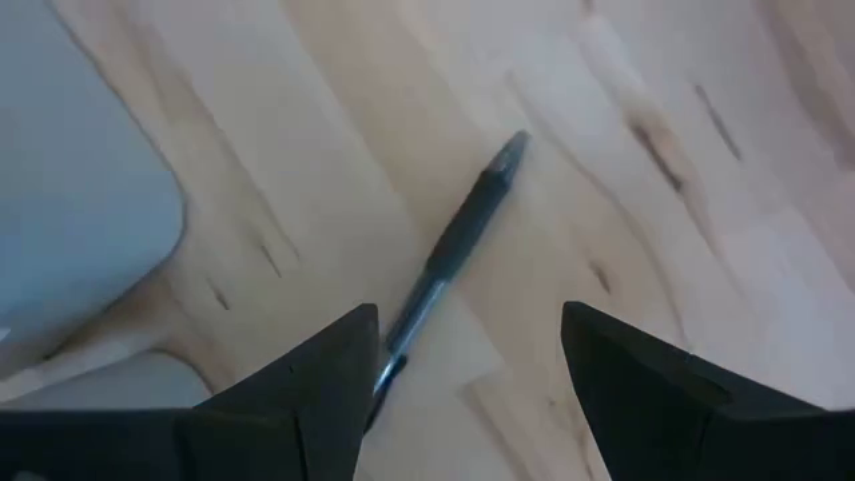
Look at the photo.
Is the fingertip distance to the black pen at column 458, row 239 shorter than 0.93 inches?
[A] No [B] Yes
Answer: A
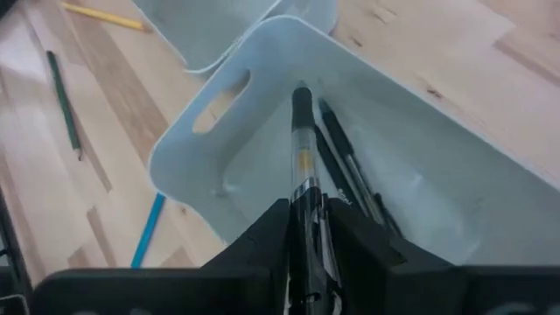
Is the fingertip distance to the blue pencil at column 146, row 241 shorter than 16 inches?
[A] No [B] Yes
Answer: B
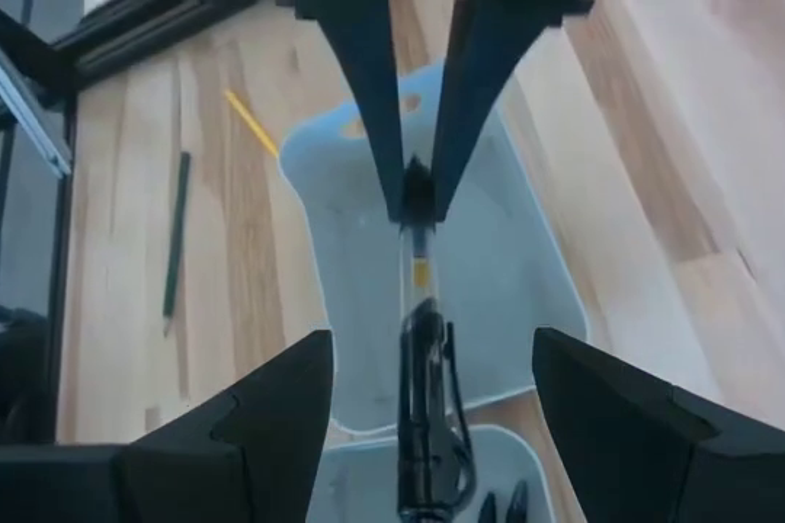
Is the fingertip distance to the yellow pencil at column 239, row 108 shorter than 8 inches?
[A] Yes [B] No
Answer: B
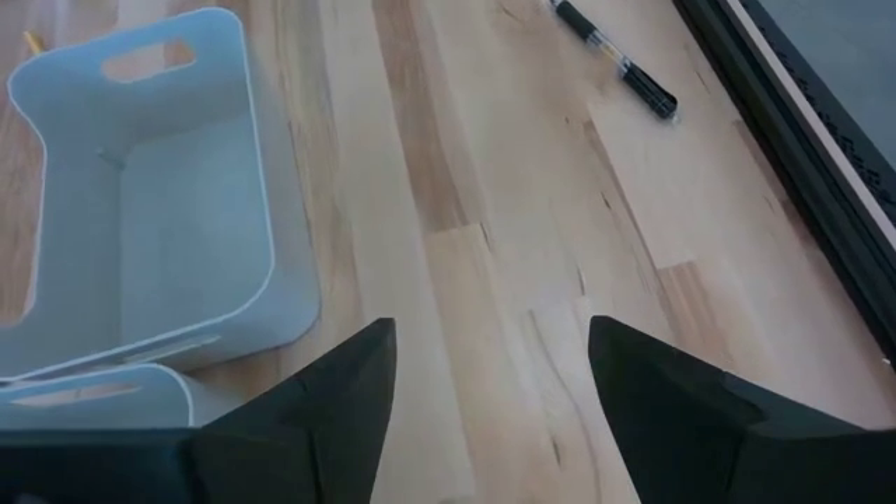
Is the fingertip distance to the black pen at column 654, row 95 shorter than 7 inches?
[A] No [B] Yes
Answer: A
